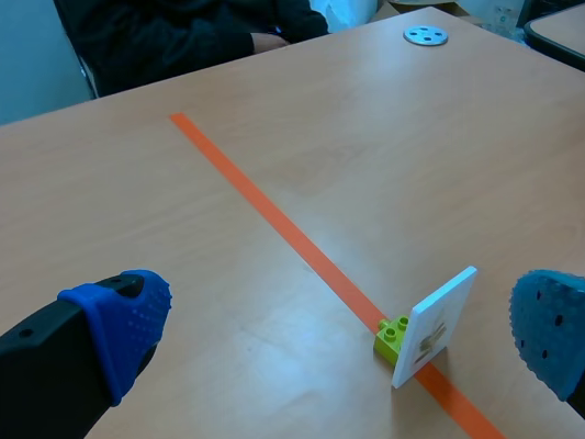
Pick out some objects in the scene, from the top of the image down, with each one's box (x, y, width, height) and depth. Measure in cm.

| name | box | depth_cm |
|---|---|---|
| white square card | [392, 267, 85, 122] | 28.1 |
| green toy block | [373, 316, 35, 51] | 32.6 |

